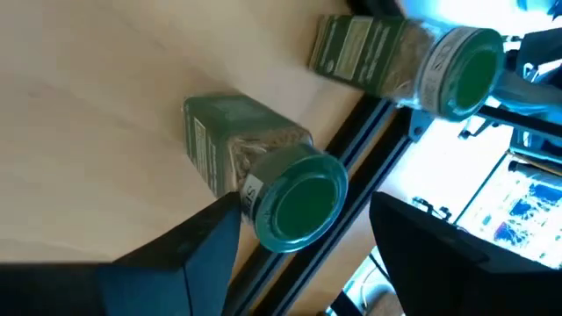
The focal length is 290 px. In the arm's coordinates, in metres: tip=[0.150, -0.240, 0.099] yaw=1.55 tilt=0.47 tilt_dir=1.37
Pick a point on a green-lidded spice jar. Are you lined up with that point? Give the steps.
Green-lidded spice jar: at (255, 156)
Where the gripper would land: (304, 203)
Offset right in the image ≈ -0.012 m
Offset up in the image ≈ 0.015 m
Image right, in the arm's axes = (cos(yaw), sin(yaw)) = (cos(1.55), sin(1.55)) = (0.021, 1.000)
Image up, in the arm's axes = (-sin(yaw), cos(yaw)) = (-1.000, 0.021)
Move = offset right · image right + offset up · image up = -0.012 · (0.021, 1.000) + 0.015 · (-1.000, 0.021) = (-0.015, -0.012) m
Goal = tip + move = (0.150, -0.240) + (-0.015, -0.012) = (0.135, -0.252) m
Distance to move = √((-0.015)² + (-0.012)²) = 0.019 m
Lined up (within 0.02 m)? 0.019 < 0.02, so yes
